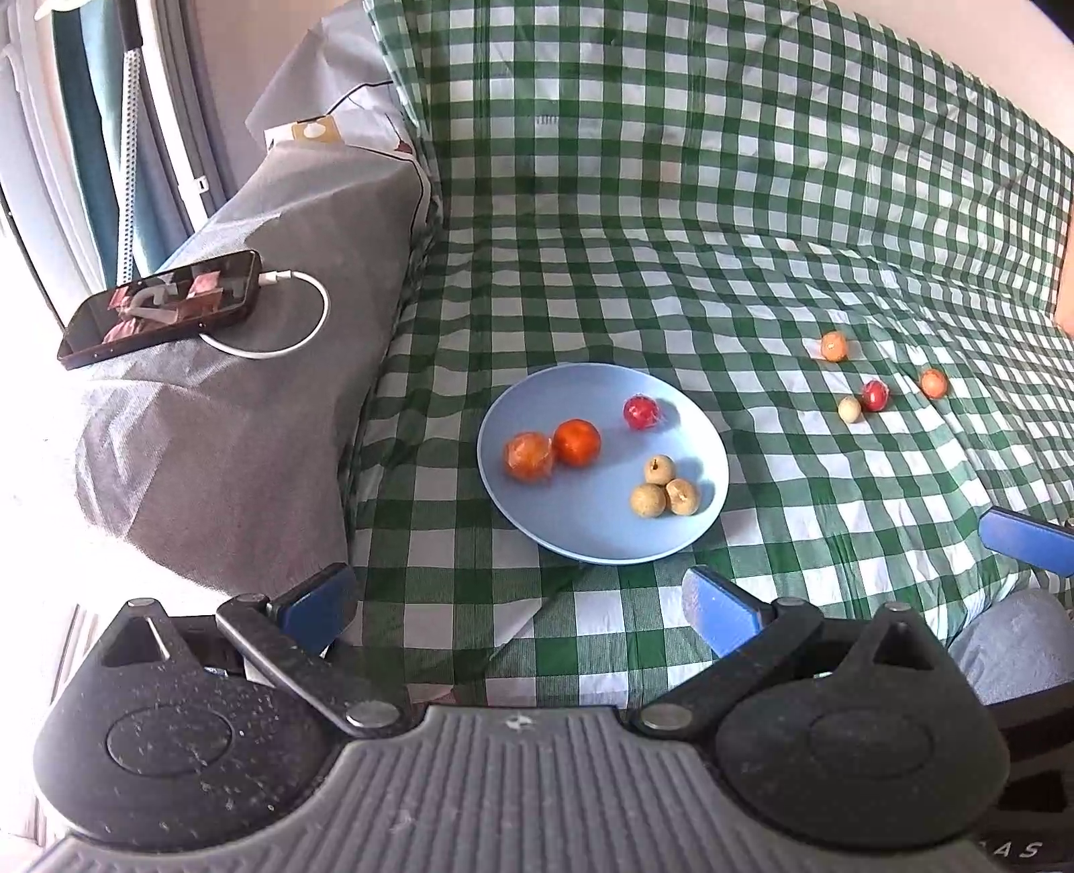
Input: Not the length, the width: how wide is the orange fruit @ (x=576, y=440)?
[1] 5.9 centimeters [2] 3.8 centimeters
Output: 2
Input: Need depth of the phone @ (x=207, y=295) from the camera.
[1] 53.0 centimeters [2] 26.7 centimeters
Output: 2
